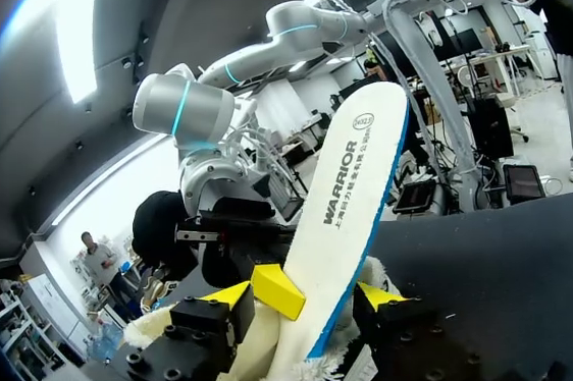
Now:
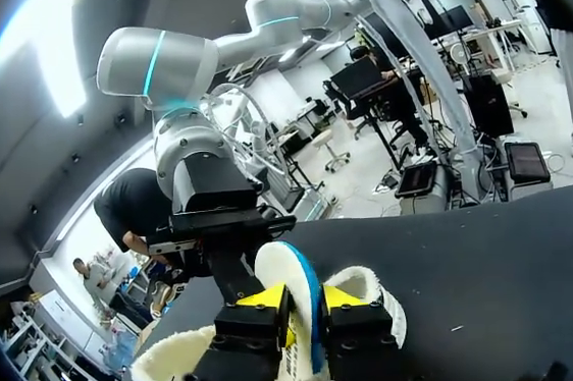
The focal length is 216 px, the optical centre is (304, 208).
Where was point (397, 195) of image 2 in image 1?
[394, 210]
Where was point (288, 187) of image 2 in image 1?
[287, 197]
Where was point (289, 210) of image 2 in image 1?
[286, 219]
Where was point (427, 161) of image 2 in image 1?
[426, 179]
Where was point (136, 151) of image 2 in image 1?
[140, 145]
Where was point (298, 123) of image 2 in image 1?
[302, 135]
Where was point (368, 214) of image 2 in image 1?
hidden
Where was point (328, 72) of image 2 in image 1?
[336, 87]
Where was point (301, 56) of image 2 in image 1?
[311, 68]
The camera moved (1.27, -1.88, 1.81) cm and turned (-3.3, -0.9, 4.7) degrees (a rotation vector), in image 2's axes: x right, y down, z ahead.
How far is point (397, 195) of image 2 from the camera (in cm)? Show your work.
Match in image 1: (394, 210)
Lens distortion: too large to triangulate
Estimated depth: about 94.8 cm
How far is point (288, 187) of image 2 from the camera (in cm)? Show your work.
Match in image 1: (287, 197)
Lens distortion: small
Without the rotation = (287, 197) rotated by (3.3, 0.9, -4.7) degrees = (289, 186)
Shift in x = 289 - 288 = 1 px, too small to triangulate
Estimated depth: about 202.8 cm
